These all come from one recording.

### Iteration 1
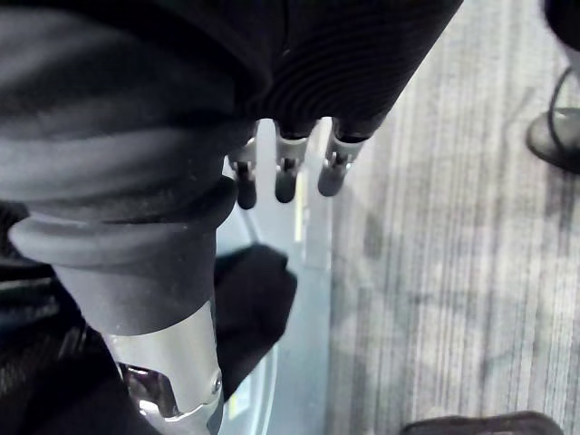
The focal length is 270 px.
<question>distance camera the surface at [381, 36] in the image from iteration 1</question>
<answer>about 6.5 cm</answer>
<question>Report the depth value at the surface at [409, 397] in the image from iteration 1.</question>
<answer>about 50.4 cm</answer>

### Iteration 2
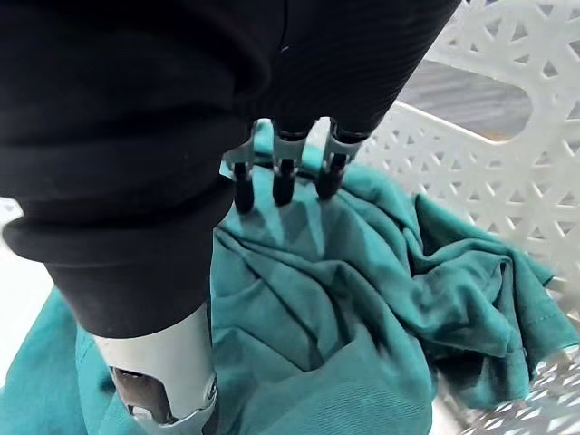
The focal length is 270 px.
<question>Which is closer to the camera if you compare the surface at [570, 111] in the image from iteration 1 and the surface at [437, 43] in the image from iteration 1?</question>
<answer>the surface at [570, 111] in the image from iteration 1</answer>
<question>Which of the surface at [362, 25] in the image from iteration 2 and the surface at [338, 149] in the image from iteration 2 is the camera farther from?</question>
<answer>the surface at [338, 149] in the image from iteration 2</answer>
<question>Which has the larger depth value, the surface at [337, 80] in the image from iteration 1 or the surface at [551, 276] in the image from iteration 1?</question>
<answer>the surface at [551, 276] in the image from iteration 1</answer>
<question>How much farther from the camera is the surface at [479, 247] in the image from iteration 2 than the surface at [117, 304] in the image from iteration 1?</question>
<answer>7.3 cm</answer>
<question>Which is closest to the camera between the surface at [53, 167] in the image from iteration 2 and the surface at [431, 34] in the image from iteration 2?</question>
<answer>the surface at [53, 167] in the image from iteration 2</answer>
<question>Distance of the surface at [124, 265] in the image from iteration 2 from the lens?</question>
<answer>about 6.5 cm</answer>
